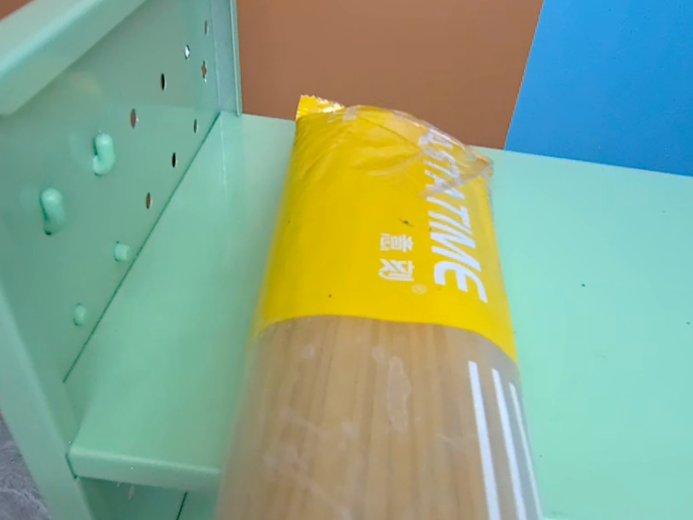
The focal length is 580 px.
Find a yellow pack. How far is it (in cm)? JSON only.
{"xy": [384, 238], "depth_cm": 15.6}
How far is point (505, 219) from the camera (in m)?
0.246
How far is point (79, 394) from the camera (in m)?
0.162
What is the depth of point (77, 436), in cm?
15.3
